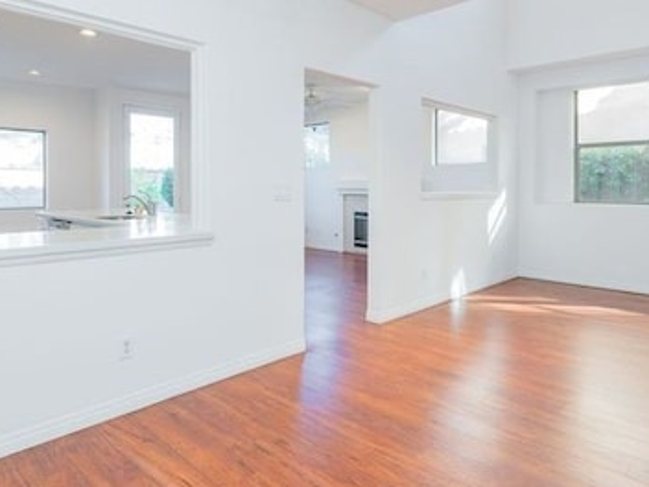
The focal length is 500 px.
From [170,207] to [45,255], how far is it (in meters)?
5.41

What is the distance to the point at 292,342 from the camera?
3674mm

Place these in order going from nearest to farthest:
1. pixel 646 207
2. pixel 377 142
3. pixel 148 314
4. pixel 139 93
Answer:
pixel 148 314 → pixel 377 142 → pixel 646 207 → pixel 139 93

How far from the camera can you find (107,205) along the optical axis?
7.27 meters

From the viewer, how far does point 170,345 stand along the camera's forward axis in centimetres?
299

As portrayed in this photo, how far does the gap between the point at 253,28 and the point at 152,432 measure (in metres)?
2.41

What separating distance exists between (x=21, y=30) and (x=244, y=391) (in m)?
3.93

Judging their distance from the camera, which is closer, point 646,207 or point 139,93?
point 646,207

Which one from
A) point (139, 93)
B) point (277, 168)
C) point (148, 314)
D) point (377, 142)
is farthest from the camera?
point (139, 93)

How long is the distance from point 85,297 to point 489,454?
2.09 m

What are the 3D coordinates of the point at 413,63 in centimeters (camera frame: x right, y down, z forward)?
(84, -169, 444)

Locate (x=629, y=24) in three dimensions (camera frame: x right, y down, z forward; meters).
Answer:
(3.21, -2.30, 4.87)

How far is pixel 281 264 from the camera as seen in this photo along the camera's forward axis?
354 cm

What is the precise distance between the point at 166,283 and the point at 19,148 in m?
5.39

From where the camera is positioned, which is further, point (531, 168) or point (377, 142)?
point (531, 168)

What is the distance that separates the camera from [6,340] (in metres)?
2.38

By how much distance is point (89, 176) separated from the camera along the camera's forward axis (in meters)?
7.48

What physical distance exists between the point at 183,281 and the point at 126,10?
5.04ft

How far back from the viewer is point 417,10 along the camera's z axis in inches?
152

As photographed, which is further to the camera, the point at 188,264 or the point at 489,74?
the point at 489,74

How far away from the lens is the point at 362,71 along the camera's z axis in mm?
3920

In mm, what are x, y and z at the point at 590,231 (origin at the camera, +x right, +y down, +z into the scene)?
(3189, -163, 5842)

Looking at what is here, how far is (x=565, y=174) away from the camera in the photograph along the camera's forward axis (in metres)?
6.10
